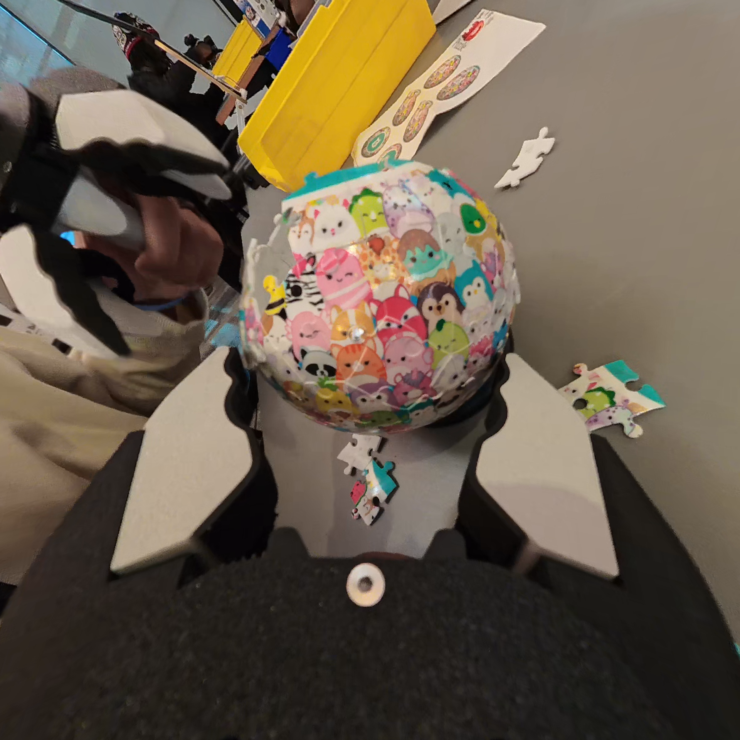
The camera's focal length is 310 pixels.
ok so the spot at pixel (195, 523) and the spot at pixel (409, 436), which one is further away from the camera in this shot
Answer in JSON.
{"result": "spot at pixel (409, 436)"}
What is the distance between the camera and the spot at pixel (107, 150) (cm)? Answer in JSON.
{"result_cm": 13.6}
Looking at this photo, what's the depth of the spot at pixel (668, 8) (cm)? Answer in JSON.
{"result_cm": 19.4}
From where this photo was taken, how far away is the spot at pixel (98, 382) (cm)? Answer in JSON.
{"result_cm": 32.9}
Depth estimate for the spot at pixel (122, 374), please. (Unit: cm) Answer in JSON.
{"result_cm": 31.5}
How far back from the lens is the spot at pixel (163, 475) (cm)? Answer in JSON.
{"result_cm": 7.0}
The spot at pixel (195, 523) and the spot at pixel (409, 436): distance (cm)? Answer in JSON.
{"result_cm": 14.8}
